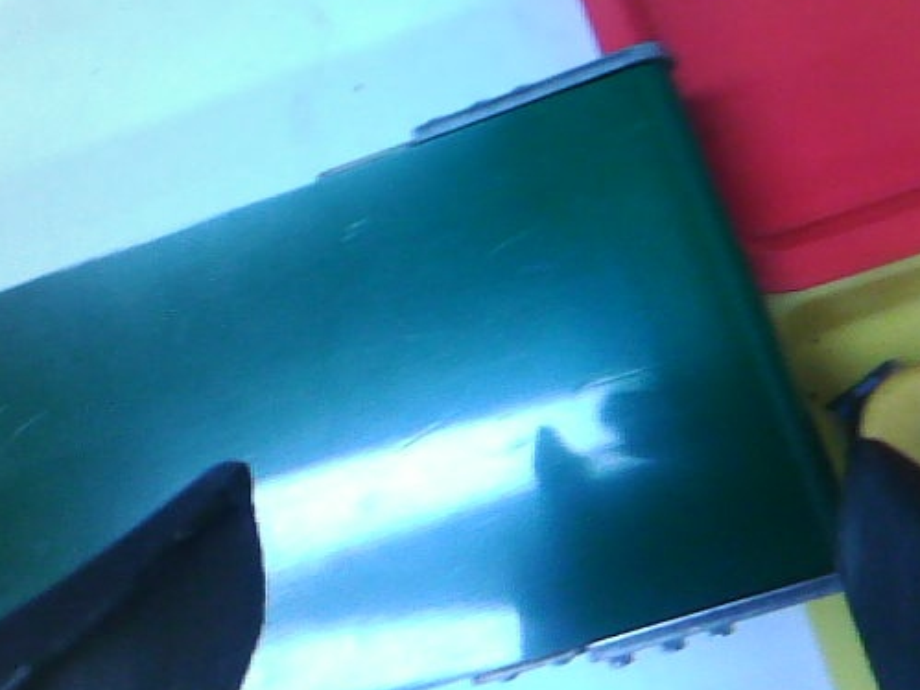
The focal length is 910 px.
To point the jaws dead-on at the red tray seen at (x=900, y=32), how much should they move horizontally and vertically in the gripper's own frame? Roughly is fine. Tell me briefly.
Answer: Shift 0.12 metres to the right and 0.04 metres up.
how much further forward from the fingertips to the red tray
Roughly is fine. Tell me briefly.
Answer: Still 0.24 metres.
